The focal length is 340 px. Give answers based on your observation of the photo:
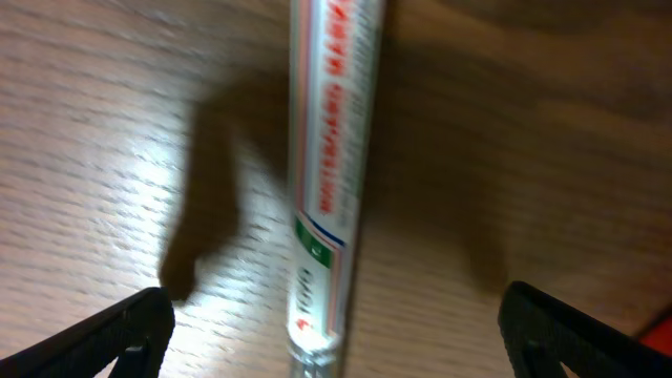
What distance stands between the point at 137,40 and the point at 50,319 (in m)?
0.094

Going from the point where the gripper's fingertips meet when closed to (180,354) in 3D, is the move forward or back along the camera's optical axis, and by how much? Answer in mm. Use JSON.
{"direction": "forward", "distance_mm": 18}

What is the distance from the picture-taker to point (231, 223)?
0.092 metres

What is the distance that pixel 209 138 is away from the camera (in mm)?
82

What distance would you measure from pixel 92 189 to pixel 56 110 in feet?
0.068

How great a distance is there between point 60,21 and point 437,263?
0.108 meters

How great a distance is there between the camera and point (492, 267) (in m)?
0.098

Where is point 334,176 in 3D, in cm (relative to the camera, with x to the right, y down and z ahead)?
(0.0, -0.2, 6.9)

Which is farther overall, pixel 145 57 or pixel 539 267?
pixel 539 267

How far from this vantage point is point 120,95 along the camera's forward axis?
7.8cm

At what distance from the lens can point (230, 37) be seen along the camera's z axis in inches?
2.88

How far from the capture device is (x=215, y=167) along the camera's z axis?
0.085 meters

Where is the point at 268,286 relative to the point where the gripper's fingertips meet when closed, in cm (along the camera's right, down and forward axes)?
(-1.9, -0.6, 0.6)

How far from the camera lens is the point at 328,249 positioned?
0.252 feet

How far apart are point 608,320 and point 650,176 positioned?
0.161ft

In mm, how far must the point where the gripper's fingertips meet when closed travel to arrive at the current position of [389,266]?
21

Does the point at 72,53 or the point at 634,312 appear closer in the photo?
the point at 72,53

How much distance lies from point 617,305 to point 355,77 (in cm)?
10.9

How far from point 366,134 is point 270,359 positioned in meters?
0.084

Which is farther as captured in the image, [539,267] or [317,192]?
[539,267]

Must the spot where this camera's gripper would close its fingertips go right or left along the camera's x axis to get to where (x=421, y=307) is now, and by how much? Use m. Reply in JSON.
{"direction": "right", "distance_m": 0.027}

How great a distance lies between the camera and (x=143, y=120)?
3.17 inches

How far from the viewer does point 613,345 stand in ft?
0.197

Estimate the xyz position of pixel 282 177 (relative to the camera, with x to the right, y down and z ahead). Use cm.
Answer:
(-1.3, -0.2, 8.7)

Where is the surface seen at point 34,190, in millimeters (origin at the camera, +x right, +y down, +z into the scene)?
(-78, 1, 88)
